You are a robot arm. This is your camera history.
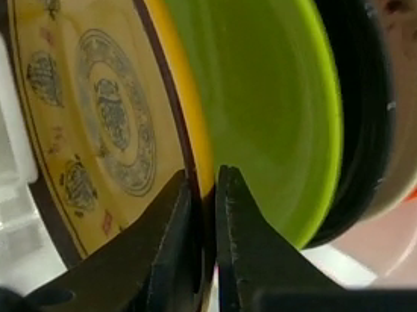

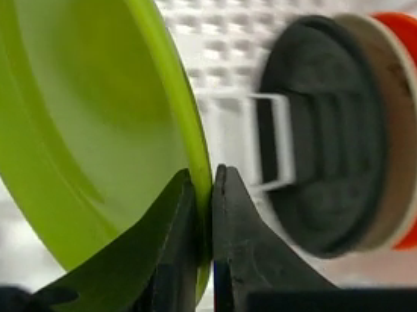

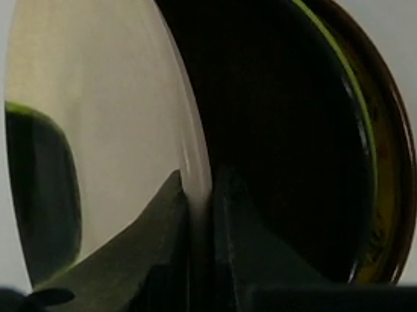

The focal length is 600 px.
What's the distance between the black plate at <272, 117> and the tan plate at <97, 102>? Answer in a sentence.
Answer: It comes to 2.2 inches.
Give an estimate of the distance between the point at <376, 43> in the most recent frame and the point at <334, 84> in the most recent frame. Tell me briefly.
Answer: Roughly 2.1 inches in a straight line.
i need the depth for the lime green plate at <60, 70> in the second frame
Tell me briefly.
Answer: 8.1 inches, roughly.
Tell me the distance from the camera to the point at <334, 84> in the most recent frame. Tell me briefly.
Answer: About 6.5 inches from the camera.
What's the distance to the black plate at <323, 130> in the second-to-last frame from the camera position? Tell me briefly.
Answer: About 14.5 inches from the camera.
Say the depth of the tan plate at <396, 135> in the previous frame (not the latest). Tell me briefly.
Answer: Close to 12.4 inches.
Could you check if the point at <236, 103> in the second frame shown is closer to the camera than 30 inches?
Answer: Yes.
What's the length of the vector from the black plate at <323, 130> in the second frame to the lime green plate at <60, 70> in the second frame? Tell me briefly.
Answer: Around 8.0 inches.
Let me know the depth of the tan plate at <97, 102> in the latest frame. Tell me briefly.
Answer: Somewhere near 7.6 inches.
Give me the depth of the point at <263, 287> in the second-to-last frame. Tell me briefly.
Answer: Close to 3.1 inches.
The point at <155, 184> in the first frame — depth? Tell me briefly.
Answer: Depth: 6.9 inches.
